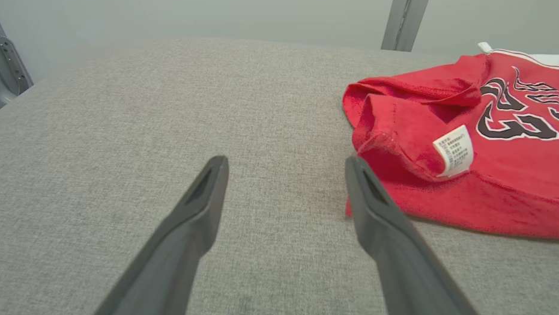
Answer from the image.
Need depth of the jersey at (x=524, y=171) from the camera. (Unit: cm) Format: JSON
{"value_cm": 21.4}

What's the camera depth reading for pixel (x=236, y=151), in cm? Format: JSON
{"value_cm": 23.2}

Estimate the real-world distance between pixel (x=449, y=68) and the jersey at (x=524, y=171). (Unit: cm) Format: JSON
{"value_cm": 12.9}

Give the depth of pixel (x=276, y=142) relative to the camera. (Unit: cm) Format: JSON
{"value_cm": 24.2}

7.2 cm — is pixel (x=555, y=255) closer than that to the camera? Format: JSON
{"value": false}

At what distance from the camera does pixel (x=449, y=68) appear, in cm? Format: JSON
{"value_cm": 29.1}

How much distance separates the camera from pixel (x=208, y=230), in cm? Format: JSON
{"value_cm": 8.1}

